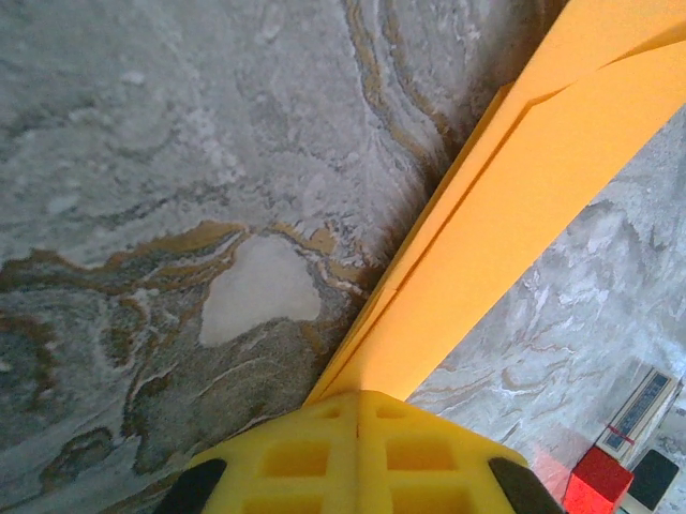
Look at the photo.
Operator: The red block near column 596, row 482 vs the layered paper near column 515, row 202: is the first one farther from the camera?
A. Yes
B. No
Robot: A. Yes
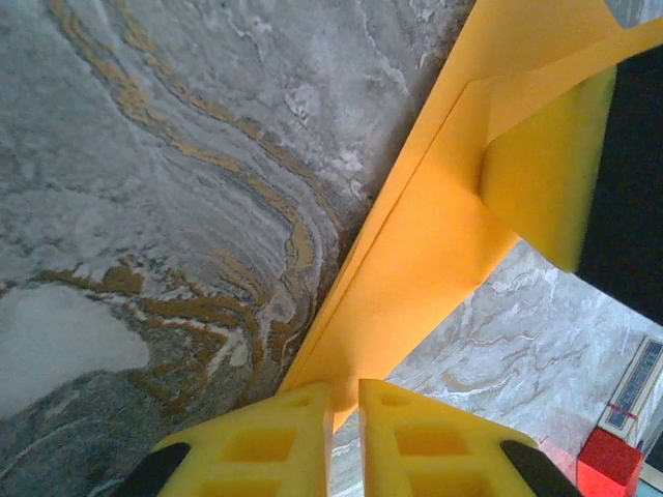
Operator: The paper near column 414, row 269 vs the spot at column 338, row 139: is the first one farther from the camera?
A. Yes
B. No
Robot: A. Yes
